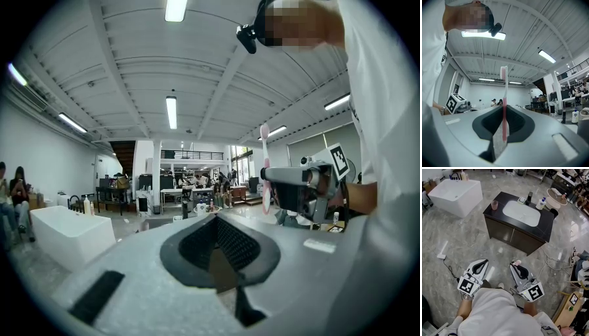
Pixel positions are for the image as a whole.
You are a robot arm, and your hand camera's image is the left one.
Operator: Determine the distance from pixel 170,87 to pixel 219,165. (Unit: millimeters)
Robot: around 4990 millimeters
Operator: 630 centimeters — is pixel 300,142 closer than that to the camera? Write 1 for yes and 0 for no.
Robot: 1
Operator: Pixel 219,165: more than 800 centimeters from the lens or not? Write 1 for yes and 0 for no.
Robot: 0
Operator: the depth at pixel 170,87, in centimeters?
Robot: around 160.2 centimeters
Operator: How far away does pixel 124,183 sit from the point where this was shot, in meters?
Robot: around 2.980 meters
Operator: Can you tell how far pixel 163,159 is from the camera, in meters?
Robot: around 5.739 meters
